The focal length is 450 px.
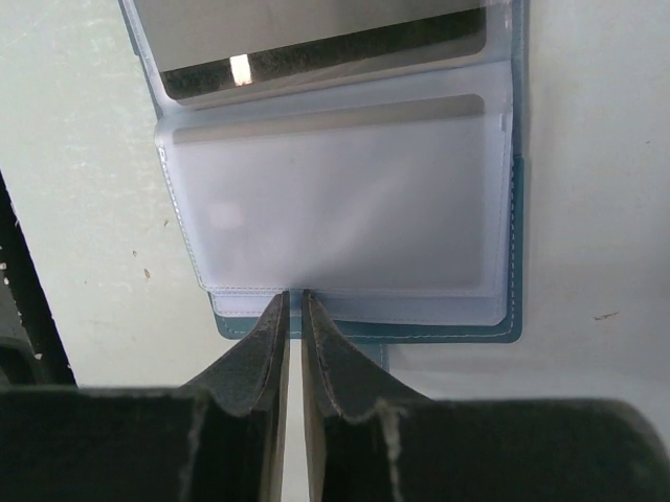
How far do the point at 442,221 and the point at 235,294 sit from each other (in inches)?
2.84

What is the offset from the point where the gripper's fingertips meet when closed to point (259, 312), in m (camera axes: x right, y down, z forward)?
(-0.013, 0.004, 0.005)

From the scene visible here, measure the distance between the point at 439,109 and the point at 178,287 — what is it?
111 millimetres

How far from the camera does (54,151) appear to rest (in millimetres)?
152

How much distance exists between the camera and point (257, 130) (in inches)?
4.81

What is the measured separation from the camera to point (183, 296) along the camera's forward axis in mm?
168

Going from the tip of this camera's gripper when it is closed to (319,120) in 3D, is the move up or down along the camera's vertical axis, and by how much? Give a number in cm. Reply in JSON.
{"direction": "up", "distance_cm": 5.1}

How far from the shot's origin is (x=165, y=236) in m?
0.158

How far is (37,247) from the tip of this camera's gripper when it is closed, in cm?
11.2

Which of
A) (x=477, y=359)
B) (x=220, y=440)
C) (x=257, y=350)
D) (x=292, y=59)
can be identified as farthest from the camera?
(x=477, y=359)

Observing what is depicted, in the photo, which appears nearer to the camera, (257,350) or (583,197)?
(257,350)

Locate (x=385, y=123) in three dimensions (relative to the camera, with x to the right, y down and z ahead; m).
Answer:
(0.013, -0.032, 0.116)

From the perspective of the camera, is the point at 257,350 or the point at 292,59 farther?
the point at 292,59

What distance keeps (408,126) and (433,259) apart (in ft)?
0.126

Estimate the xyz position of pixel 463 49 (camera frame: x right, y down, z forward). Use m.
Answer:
(0.030, -0.048, 0.110)

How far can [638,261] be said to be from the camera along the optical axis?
129 millimetres

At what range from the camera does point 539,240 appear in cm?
13.2

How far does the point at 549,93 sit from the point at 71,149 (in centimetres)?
14.9

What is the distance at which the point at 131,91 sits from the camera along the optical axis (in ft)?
0.449

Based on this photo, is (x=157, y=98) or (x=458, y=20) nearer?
(x=458, y=20)

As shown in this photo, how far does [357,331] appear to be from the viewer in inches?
5.88

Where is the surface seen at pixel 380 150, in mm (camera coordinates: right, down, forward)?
(12, -26, 119)

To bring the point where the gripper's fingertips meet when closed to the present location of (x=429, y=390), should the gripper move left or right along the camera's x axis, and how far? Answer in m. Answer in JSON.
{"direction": "right", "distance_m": 0.047}

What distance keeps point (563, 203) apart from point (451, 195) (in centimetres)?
3.1

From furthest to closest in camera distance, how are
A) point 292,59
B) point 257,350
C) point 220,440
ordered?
point 292,59, point 257,350, point 220,440

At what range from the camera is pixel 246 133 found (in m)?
0.123

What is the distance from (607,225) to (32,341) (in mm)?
228
